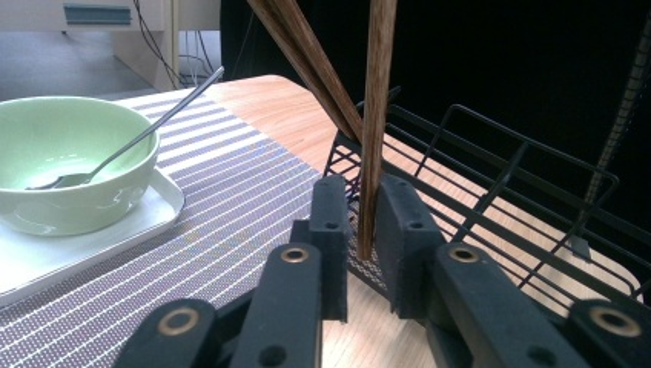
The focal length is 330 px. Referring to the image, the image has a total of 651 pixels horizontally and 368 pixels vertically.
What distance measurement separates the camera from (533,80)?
75.4 centimetres

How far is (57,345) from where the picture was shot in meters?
0.191

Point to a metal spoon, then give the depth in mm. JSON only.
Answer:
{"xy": [178, 106], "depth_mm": 266}

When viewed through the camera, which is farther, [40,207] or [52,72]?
[52,72]

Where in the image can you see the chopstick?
(375,115)

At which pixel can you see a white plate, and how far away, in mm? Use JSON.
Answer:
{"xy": [92, 246], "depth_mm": 242}

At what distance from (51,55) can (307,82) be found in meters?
2.011

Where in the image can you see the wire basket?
(490, 154)

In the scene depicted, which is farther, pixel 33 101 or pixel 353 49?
pixel 353 49

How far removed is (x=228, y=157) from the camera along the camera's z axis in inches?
14.68

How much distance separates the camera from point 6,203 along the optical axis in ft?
0.628

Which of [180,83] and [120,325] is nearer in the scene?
[120,325]

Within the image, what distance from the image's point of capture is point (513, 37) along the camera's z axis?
0.747m

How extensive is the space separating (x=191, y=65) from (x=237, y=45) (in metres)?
0.477

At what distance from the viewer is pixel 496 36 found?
769mm

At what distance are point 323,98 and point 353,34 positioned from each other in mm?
1077

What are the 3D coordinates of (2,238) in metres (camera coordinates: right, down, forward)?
(-0.224, 0.038, 0.229)

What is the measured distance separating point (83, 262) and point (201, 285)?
0.254 ft

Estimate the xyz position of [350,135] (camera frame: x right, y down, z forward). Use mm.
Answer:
(15, -30, 206)

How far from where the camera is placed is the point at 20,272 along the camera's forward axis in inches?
8.45

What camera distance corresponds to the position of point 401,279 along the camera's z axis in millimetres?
78
